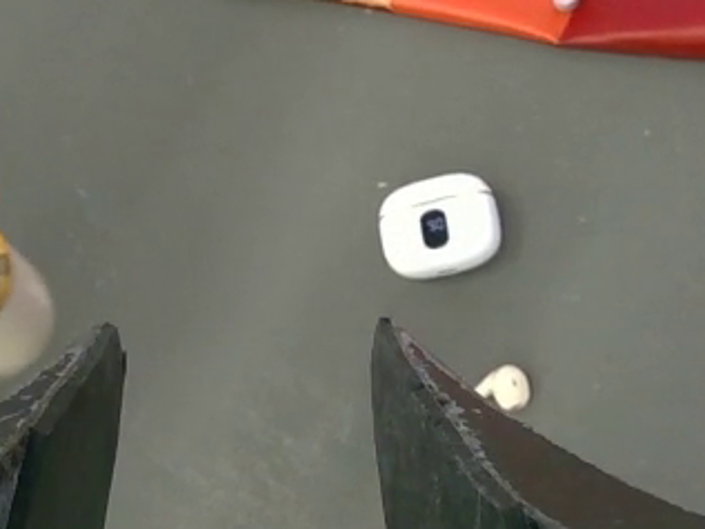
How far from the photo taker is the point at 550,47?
431 millimetres

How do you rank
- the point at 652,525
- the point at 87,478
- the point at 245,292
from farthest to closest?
the point at 245,292 → the point at 87,478 → the point at 652,525

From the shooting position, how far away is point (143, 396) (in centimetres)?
44.0

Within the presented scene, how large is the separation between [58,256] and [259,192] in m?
0.128

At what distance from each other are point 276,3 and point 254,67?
4.3cm

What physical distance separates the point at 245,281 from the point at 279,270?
1.9 cm

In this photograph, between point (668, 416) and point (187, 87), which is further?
point (187, 87)

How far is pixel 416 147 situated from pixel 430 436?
34.3 centimetres

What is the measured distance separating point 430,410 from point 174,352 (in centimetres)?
35.3

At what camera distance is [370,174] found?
44.0 centimetres

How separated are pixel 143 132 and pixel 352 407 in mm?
211

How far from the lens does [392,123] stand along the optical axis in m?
0.446

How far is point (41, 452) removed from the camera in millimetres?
91

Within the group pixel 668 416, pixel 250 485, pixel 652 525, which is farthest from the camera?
pixel 250 485

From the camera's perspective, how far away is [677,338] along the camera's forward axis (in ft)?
1.207

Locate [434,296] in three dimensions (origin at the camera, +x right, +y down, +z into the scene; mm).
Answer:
(37, 15, 407)

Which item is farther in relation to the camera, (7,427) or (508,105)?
(508,105)

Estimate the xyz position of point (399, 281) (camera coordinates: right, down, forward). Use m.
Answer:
(0.021, 0.008, 0.416)

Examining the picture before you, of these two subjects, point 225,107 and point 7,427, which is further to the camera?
point 225,107

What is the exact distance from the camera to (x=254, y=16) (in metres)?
0.500

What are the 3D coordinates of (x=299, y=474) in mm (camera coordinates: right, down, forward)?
(-25, 95, 400)

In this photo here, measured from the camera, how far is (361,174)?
442mm

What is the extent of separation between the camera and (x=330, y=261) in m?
0.431
